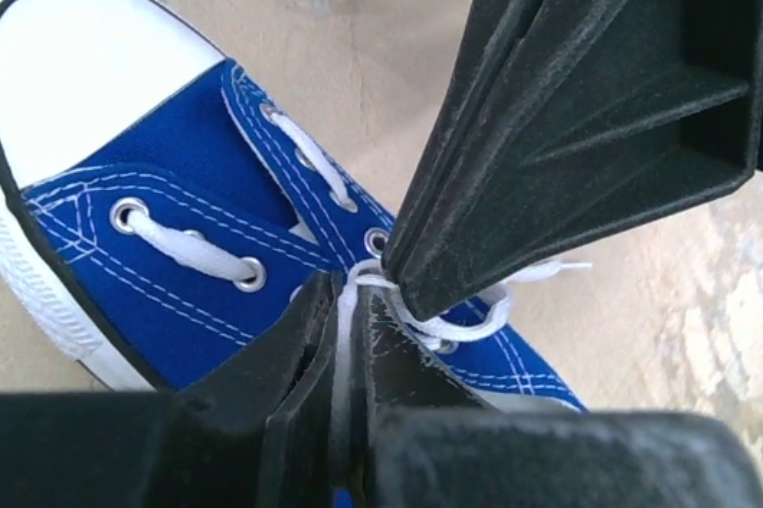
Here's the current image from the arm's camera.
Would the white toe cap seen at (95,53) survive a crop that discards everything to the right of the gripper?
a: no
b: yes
b
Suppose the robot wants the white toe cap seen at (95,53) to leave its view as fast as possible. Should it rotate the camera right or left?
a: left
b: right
b
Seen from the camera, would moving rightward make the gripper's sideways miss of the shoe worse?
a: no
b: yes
b
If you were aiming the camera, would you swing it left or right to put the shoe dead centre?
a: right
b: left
b
